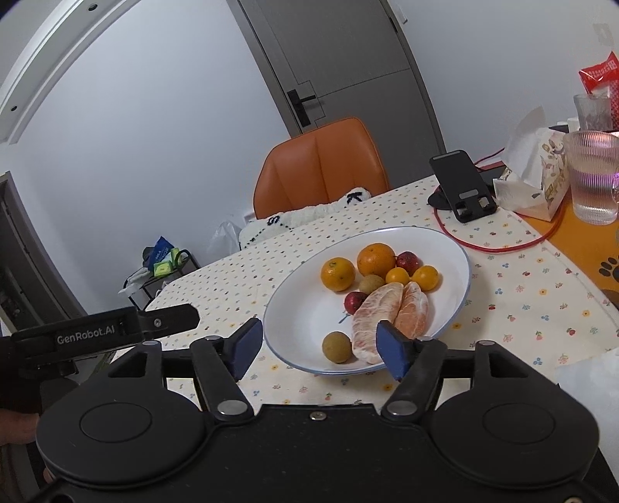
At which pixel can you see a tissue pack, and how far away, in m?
(538, 182), 0.256 m

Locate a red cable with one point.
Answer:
(499, 248)

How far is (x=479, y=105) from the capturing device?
39.59 inches

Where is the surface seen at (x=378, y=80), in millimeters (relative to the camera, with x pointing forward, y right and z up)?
(1463, 352, 1038)

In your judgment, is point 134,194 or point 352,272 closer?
point 352,272

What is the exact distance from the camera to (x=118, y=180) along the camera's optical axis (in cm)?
169.8

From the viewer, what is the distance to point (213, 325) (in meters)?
0.389

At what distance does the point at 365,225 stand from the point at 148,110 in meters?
1.831

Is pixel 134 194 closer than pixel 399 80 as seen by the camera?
No

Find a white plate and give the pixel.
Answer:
[302,321]

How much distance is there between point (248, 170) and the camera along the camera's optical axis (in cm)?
172.6

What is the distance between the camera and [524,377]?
62 millimetres

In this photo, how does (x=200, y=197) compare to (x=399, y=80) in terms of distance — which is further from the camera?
(x=200, y=197)

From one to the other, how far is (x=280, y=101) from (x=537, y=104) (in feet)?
4.445

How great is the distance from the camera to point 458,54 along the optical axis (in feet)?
3.058

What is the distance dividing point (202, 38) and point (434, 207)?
70.35 inches

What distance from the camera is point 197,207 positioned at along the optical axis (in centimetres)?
182.6

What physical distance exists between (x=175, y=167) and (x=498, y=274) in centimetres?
192.9

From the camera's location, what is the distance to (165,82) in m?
1.421

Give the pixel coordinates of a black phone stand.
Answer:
(462, 186)

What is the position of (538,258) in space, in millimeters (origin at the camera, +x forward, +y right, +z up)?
(231, 223, -3)
